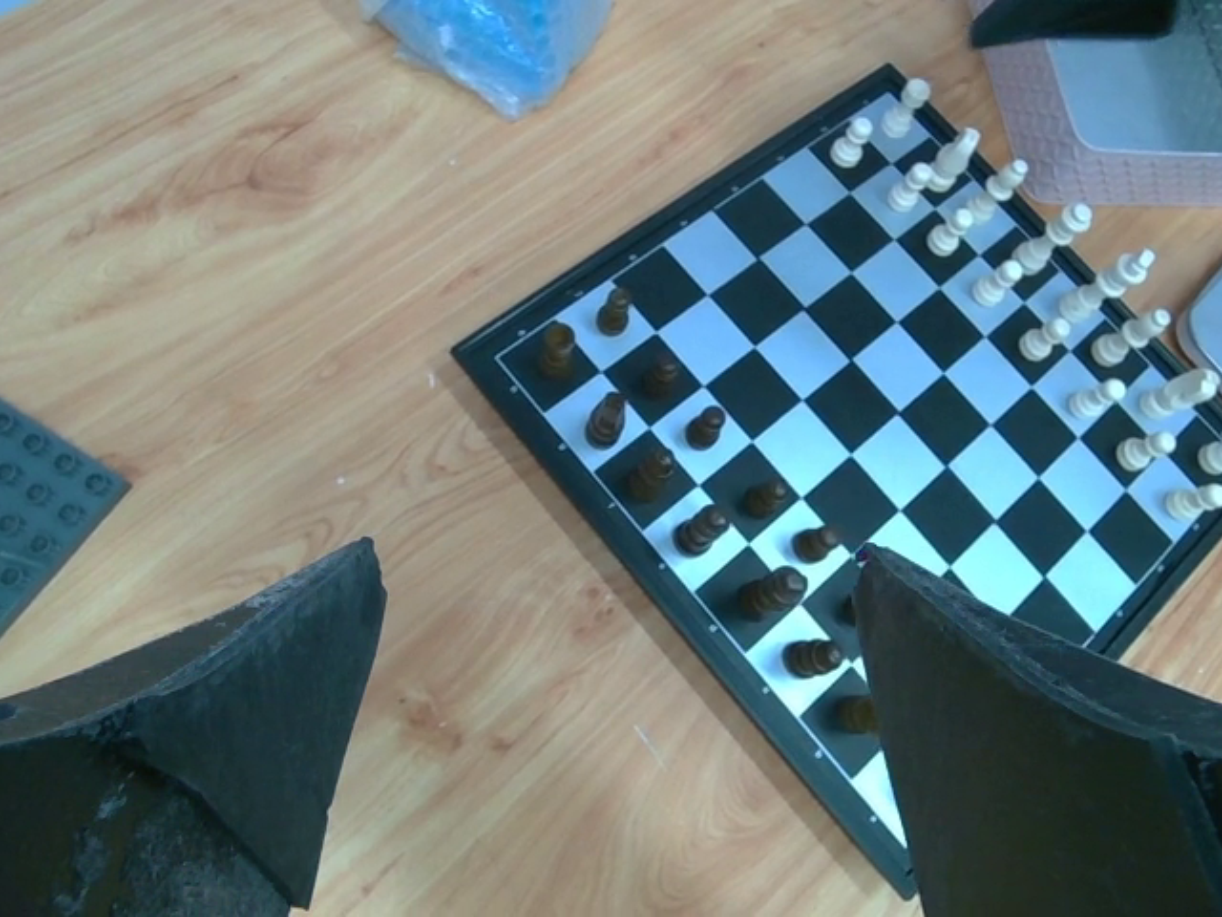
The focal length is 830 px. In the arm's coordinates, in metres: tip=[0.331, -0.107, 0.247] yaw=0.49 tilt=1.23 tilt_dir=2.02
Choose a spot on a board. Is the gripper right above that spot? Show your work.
Board: pixel (883, 396)
Spot straight below the gripper: (554, 678)
Error right in the image ~ 0.159 m
Error up in the image ~ 0.139 m
Image right, in the arm's axes = (cos(yaw), sin(yaw)) = (cos(0.49), sin(0.49)) = (0.882, 0.471)
Image up, in the arm's axes = (-sin(yaw), cos(yaw)) = (-0.471, 0.882)
Move = error right * image right + error up * image up = 0.159 * (0.882, 0.471) + 0.139 * (-0.471, 0.882) = (0.075, 0.197) m
Target = tip + move = (0.331, -0.107) + (0.075, 0.197) = (0.406, 0.090) m
Distance to move = sqrt(0.075**2 + 0.197**2) = 0.211 m
Lined up (within 0.02 m)? 0.211 >= 0.02, so no
